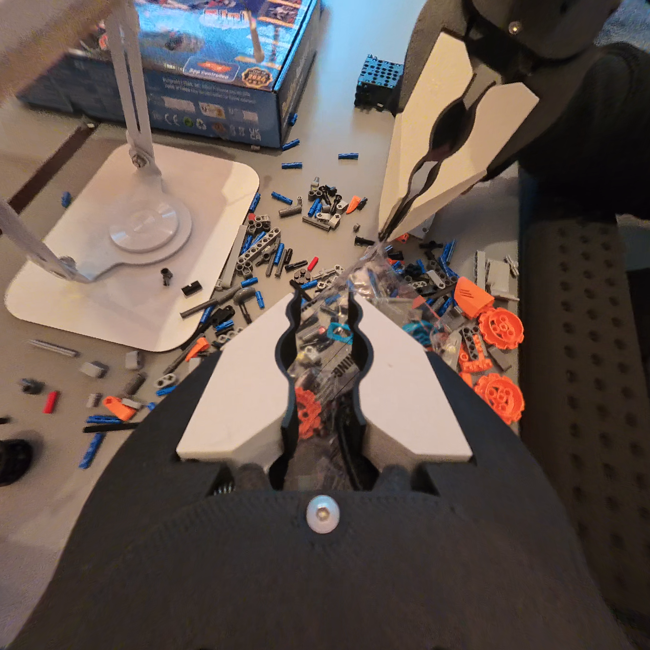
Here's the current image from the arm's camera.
<question>So how far away from us is the blue printed box near 218,88 in this picture (inches)?</question>
<answer>11 in</answer>
<question>Which of these is closer to the viewer: the point at 324,250 or the grey table near 351,116?</question>
<answer>The point at 324,250</answer>
<question>Depth of the point at 549,134 from the viewer (inches)?</question>
<answer>9 in</answer>
<question>Quick check: how far is the blue printed box near 218,88 from the grey table near 351,116 (inches)?</question>
<answer>7 in</answer>
<question>Which one is closer to the lens, the point at 502,94 or the point at 610,492, in this image?</question>
<answer>The point at 502,94</answer>
<question>From the camera's point of view, which is nearer: the point at 92,179 or the point at 400,124?</question>
<answer>The point at 400,124</answer>
<question>Find the depth of the point at 616,276. Measure in inches.</question>
<answer>10 in</answer>
